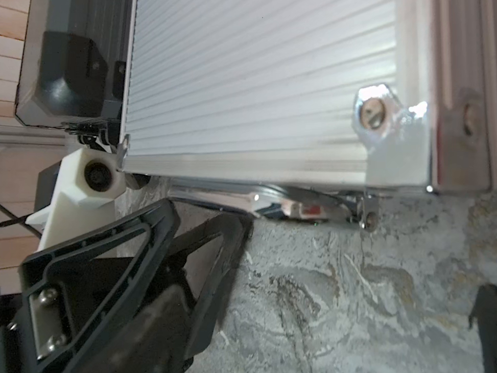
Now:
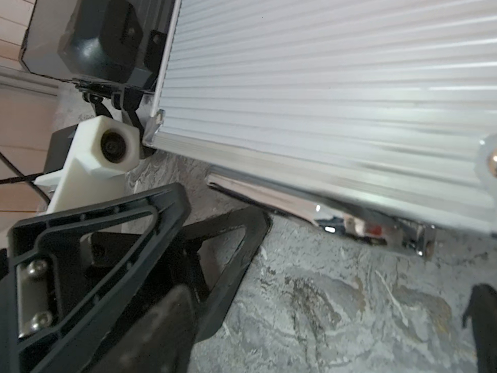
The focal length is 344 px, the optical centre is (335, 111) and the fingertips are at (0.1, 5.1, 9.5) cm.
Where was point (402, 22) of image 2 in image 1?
[294, 1]
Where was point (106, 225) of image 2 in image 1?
[106, 247]
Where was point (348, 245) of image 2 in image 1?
[318, 234]
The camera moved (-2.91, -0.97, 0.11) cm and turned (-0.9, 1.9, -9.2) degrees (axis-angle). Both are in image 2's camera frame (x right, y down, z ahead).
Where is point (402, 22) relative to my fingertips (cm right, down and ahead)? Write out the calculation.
Match in image 1: (294, 1)
Lens distortion: small
With the camera's turn undone = (294, 1) rotated by (0.9, -1.9, 9.2) degrees = (301, -11)
Parallax in x = 301 - 402 = -101 px
Pixels from centre = 301 - 335 = -34 px
Depth = (focal length · move right - pixels from centre · move ahead) / parallax = (344 · (-2.91) - (-34) · 0.11) / (-101) = (-1001.04 - (-3.74)) / (-101) = -997.3 / (-101) = 9.9 cm
Right of the camera ≈ 1.9 cm
Down from the camera ≈ -2.4 cm
From the fingertips = (right, down, depth) - fingertips = (1.9, -2.4, 9.9) - (0.1, 5.1, 9.5) = (1.8, -7.5, 0.4) cm
If I closed now, would that point be between the fingertips? no
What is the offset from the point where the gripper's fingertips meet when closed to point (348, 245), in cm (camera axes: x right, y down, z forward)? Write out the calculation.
Match in image 1: (318, 234)
Lens distortion: small
With the camera's turn undone = (318, 234) rotated by (0.9, -1.9, 9.2) degrees = (288, 223)
Parallax in x = 288 - 348 = -60 px
Pixels from centre = 288 - 335 = -47 px
Depth = (focal length · move right - pixels from centre · move ahead) / parallax = (344 · (-2.91) - (-47) · 0.11) / (-60) = (-1001.04 - (-5.17)) / (-60) = -995.87 / (-60) = 16.6 cm
Right of the camera ≈ 0.6 cm
Down from the camera ≈ 6.0 cm
From the fingertips = (right, down, depth) - fingertips = (0.6, 6.0, 16.6) - (0.1, 5.1, 9.5) = (0.5, 0.9, 7.1) cm
If I closed now, would that point be between the fingertips? no
